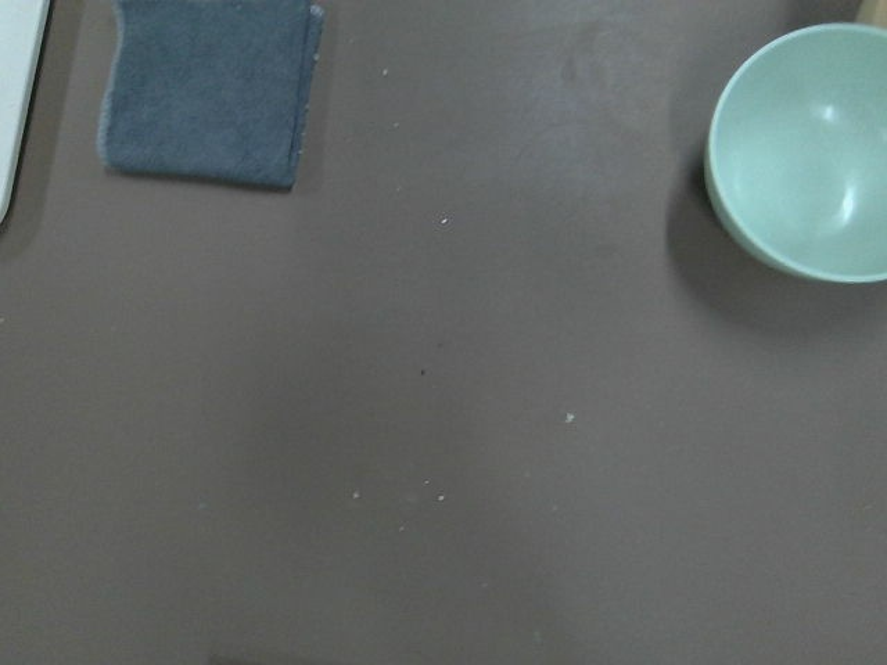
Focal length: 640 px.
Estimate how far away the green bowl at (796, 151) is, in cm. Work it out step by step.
Physical span ≈ 12.5 cm
Opposite edges: (796, 32), (796, 273)
Span in pixels = 273 − 32 = 241 px
Depth = focal length × physical span / span in pixels = 640 × 12.5 / 241 = 33.2 cm
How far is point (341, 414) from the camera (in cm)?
38.4
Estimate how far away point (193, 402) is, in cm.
39.1
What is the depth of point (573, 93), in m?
0.389
